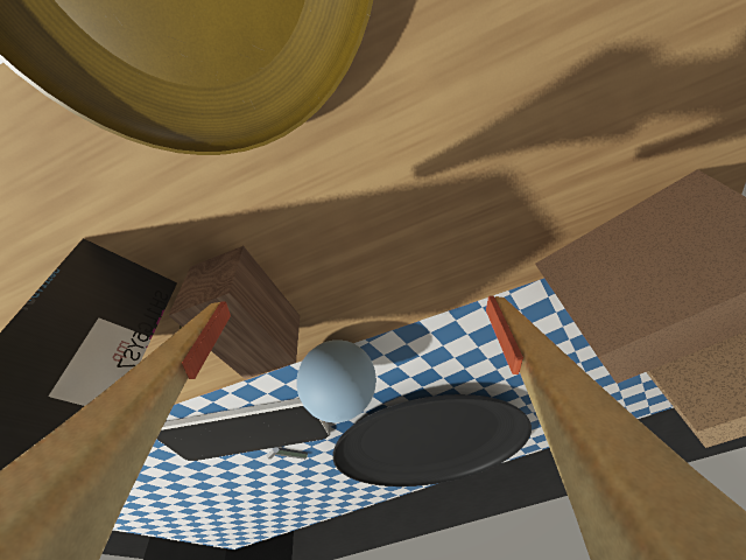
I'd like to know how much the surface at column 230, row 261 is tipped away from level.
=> 90°
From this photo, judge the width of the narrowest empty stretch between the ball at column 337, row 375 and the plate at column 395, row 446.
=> 2.4 inches
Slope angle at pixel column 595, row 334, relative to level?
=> 90°
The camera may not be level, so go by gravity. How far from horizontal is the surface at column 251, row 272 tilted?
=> 90°
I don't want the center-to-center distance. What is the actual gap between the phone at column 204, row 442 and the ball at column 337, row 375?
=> 2.0 inches
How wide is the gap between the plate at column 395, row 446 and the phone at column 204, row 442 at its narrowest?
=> 0.4 inches
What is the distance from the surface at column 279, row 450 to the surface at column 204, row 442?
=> 3.0 inches
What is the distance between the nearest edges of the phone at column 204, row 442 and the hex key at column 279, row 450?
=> 0.4 inches
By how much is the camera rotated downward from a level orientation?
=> 48°
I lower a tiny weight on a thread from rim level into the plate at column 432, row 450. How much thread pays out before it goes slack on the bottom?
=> 0.6 inches
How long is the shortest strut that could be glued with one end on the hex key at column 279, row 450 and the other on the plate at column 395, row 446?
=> 1.2 inches
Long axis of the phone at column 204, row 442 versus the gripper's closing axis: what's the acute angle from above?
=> 7°
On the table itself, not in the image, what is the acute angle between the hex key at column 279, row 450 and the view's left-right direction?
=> 32°
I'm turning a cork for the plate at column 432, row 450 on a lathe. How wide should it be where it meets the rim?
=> 8.4 inches
